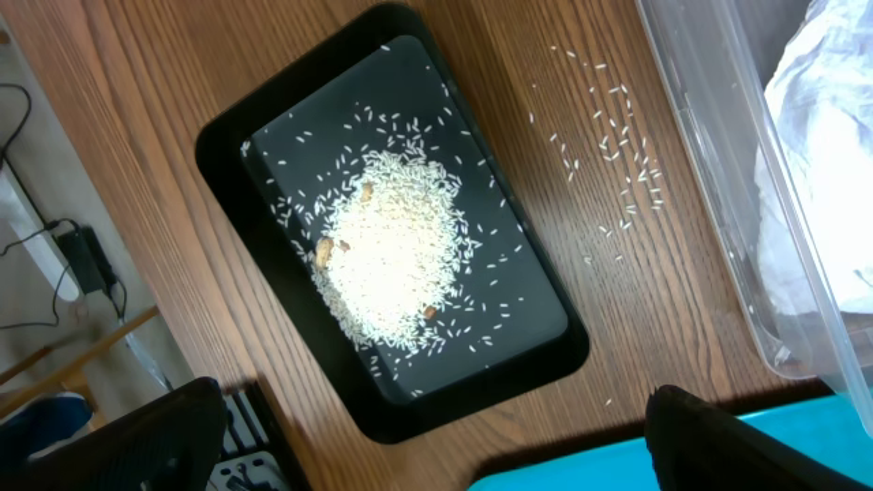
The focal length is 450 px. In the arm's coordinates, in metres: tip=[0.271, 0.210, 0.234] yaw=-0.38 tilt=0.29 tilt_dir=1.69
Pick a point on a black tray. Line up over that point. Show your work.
Black tray: at (374, 68)
Where the gripper would land: (482, 227)
Offset right in the image ≈ -0.080 m
Offset up in the image ≈ 0.111 m
Image right, in the arm's axes = (cos(yaw), sin(yaw)) = (cos(-0.38), sin(-0.38)) = (0.929, -0.371)
Image up, in the arm's axes = (-sin(yaw), cos(yaw)) = (0.371, 0.929)
Move = offset right * image right + offset up * image up = -0.080 * (0.929, -0.371) + 0.111 * (0.371, 0.929) = (-0.033, 0.133) m
Target = tip + move = (0.271, 0.210) + (-0.033, 0.133) = (0.238, 0.343) m
Length of the move = sqrt((-0.033)^2 + 0.133^2) = 0.137 m
Already lined up (within 0.02 m)? 0.137 >= 0.02, so no
